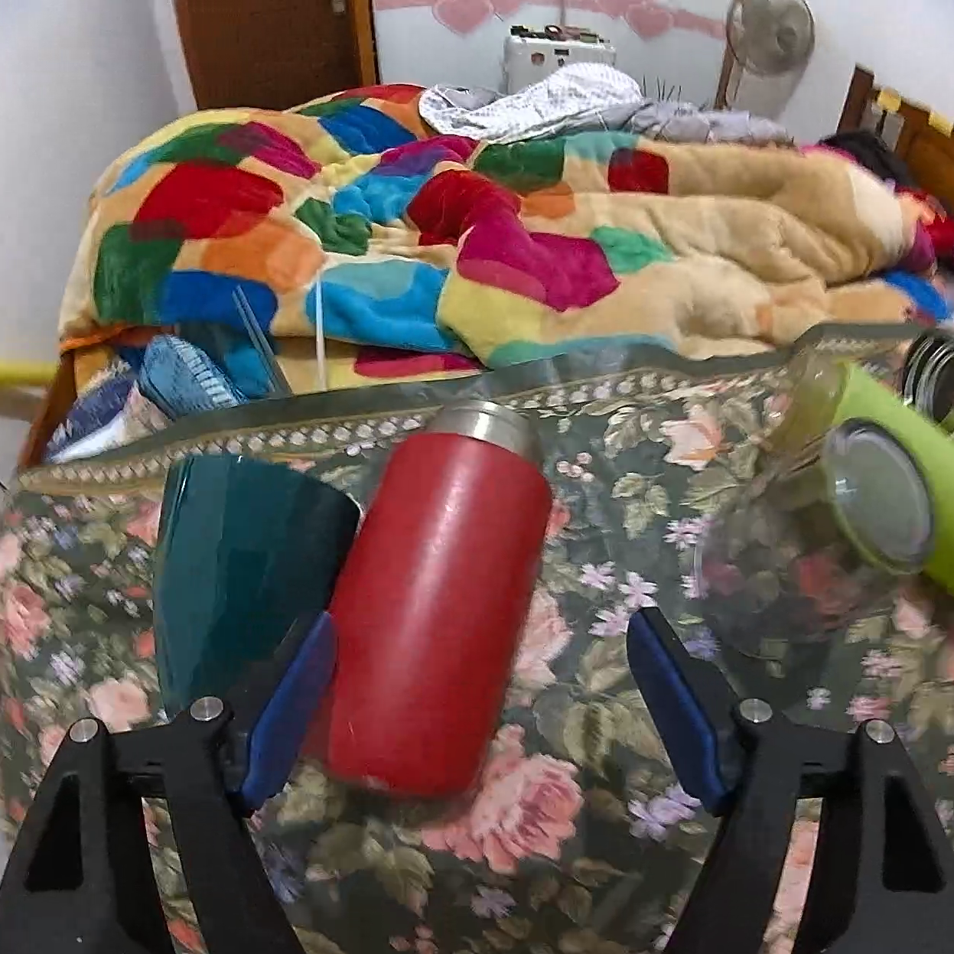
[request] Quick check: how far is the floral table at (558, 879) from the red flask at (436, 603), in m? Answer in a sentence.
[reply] The estimated distance from the red flask at (436, 603) to the floral table at (558, 879) is 0.119 m.
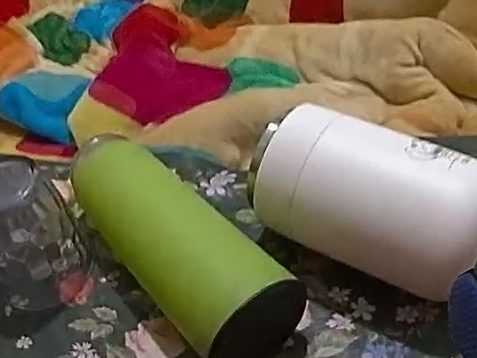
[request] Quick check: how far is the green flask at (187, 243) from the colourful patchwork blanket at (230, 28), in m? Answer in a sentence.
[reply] The estimated distance from the colourful patchwork blanket at (230, 28) to the green flask at (187, 243) is 0.527 m.
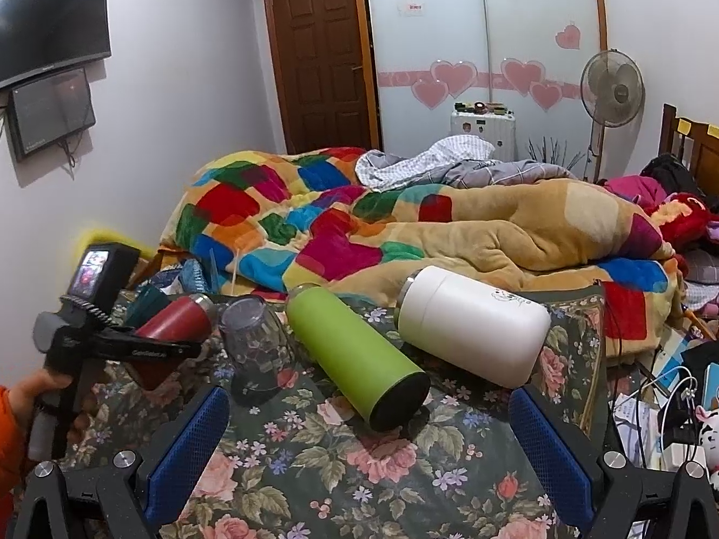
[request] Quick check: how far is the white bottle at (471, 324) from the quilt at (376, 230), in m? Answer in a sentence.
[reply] The estimated distance from the quilt at (376, 230) to the white bottle at (471, 324) is 0.510 m.
